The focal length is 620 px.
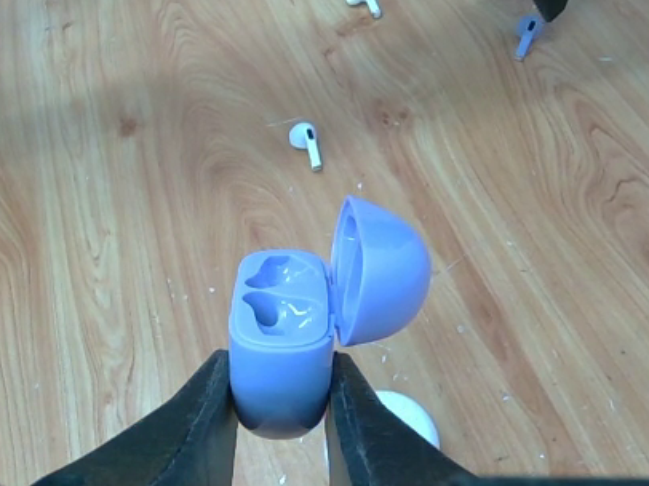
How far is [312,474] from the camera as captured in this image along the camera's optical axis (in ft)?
0.895

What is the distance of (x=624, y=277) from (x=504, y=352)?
0.241 feet

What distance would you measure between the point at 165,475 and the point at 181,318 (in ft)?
0.839

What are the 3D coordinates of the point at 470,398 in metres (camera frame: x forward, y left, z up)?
(0.284, -0.067, -0.072)

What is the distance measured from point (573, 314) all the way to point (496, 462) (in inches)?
3.30

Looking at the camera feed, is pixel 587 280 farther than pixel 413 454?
Yes

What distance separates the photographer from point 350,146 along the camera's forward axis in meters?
0.377

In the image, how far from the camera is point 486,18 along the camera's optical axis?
42.5 centimetres

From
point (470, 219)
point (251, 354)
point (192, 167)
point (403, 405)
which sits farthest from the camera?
point (192, 167)

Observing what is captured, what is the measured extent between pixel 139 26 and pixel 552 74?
0.955 feet

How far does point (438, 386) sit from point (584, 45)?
0.246 meters

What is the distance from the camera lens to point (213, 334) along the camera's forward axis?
0.317 meters

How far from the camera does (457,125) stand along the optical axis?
1.233 feet

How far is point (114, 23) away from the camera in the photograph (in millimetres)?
471

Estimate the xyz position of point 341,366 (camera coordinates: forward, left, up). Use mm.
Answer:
(132, -4, -27)

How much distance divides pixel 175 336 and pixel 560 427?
0.191m

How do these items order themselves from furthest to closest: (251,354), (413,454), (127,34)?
(127,34) → (251,354) → (413,454)

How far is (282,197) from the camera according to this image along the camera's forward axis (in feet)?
1.186

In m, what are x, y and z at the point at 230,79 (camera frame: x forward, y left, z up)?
(0.422, 0.063, 0.109)

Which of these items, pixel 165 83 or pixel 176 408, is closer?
pixel 176 408

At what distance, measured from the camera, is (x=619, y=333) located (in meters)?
0.293

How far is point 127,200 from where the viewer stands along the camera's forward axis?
1.228 feet
